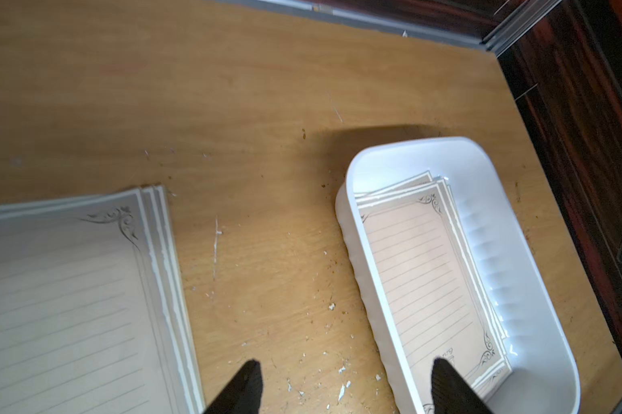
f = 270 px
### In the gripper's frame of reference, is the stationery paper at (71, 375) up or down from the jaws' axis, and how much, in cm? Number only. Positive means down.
9.9

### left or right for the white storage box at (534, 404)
right

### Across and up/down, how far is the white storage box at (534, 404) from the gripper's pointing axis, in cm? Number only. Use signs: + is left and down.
-24.3, 26.1

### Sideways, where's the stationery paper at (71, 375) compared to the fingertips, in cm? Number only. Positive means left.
19.9

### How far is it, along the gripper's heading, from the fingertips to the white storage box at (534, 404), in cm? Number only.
14.2

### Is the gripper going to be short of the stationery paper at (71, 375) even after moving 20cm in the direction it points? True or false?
false

